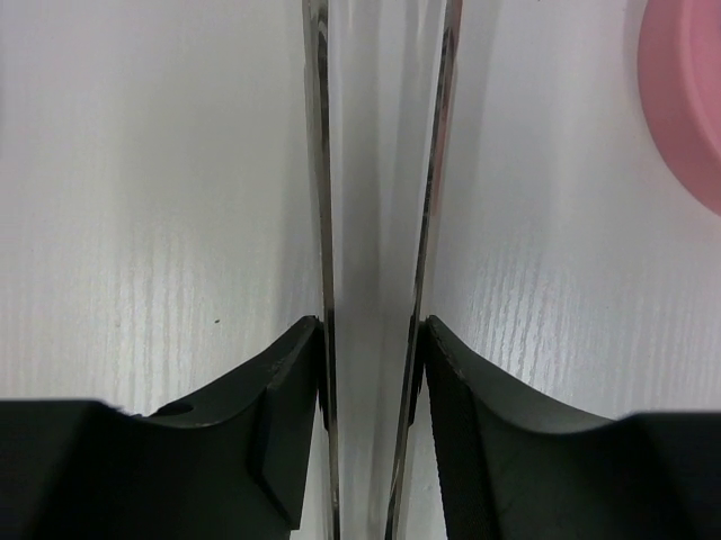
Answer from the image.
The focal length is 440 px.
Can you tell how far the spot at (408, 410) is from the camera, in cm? around 15.6 cm
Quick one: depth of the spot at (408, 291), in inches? around 6.1 in
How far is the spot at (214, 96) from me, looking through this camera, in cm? around 15.3 cm
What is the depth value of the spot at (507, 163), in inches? around 5.9 in
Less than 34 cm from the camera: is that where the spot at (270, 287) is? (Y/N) Y
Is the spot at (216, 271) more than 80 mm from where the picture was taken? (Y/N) Y
